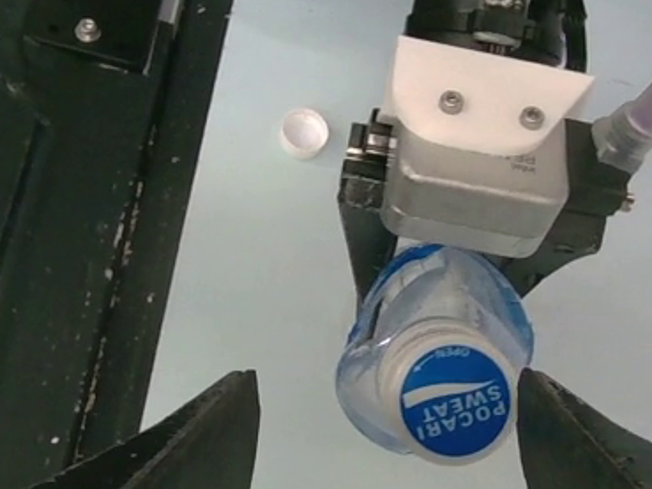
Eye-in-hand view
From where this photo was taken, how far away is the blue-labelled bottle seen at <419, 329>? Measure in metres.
0.154 m
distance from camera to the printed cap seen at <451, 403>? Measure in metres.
0.143 m
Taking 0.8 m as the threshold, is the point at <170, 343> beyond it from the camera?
No
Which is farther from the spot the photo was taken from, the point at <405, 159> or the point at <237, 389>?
The point at <405, 159>
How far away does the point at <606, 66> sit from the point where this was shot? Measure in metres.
0.557 m
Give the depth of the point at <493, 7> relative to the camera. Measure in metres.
0.221 m
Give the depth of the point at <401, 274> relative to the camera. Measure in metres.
0.198 m
